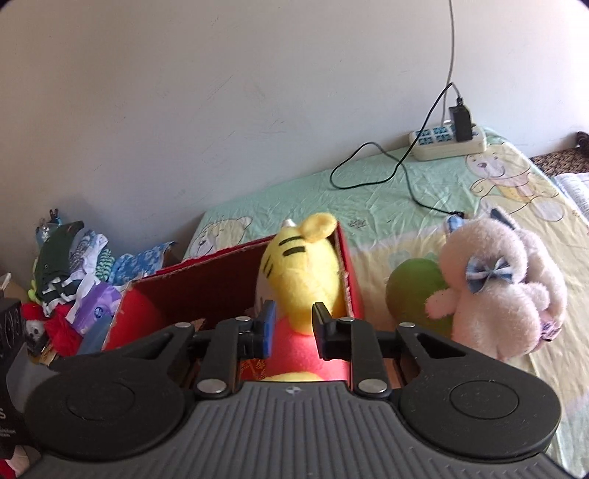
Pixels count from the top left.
| the spot at pixel x=74, y=200 observed depth | 26.6 inches |
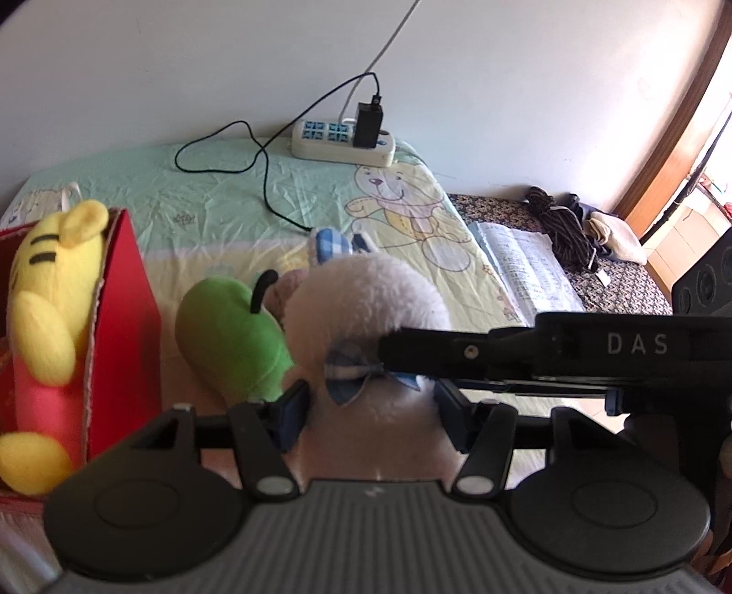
| the spot at pixel x=263, y=473 observed depth | 2.5 inches |
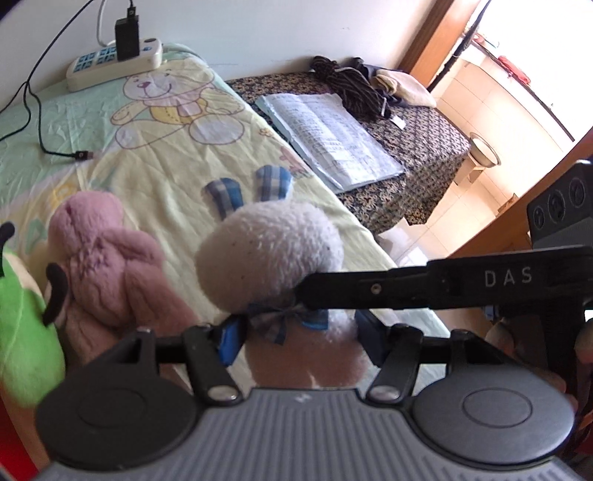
| the spot at pixel x=515, y=84 observed depth | 50.4 inches |
